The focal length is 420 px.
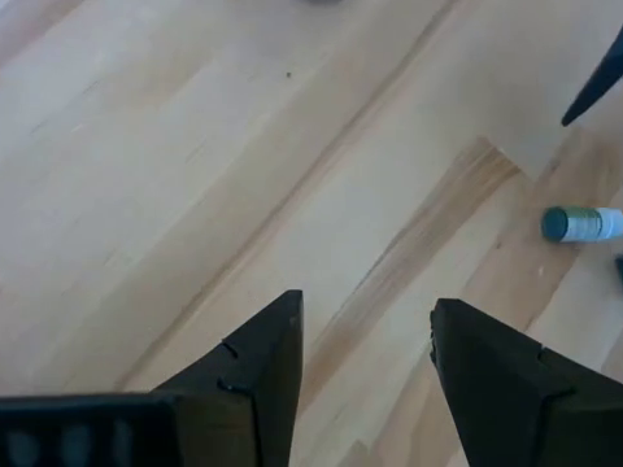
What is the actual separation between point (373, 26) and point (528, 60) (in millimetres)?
95

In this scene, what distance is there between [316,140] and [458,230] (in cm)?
8.9

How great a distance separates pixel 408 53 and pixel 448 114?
4.1cm

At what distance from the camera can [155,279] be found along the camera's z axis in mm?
199

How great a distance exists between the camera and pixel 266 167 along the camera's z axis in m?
0.213

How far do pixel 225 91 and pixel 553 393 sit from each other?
0.201 m

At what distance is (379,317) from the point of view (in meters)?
0.207

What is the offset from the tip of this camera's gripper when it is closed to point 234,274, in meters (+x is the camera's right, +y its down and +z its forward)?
(-0.053, -0.001, 0.094)

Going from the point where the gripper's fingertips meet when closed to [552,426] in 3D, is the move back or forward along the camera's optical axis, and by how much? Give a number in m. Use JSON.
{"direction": "back", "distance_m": 0.050}

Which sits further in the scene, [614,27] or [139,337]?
[614,27]

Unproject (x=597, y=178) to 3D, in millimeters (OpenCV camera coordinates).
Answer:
(166, -32, 233)

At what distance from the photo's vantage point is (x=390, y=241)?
0.701ft

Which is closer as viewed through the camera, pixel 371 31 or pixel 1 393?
pixel 1 393

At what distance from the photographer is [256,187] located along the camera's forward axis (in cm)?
21.1

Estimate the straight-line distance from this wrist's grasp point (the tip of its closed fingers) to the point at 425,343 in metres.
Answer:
0.112

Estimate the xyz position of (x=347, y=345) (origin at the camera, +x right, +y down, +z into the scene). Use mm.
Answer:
(18, 55, 203)

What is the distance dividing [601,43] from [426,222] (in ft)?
0.545

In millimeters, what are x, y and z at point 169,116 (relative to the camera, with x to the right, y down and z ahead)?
(-70, -58, 212)

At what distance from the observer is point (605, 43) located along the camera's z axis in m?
0.249

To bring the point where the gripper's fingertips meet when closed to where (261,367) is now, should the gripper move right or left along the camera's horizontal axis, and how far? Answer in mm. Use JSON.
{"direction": "left", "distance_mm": 24}

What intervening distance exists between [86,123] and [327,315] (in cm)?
14.8

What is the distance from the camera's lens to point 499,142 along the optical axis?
0.230 meters

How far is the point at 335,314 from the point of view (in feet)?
0.672

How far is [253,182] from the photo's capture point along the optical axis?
21.1 centimetres
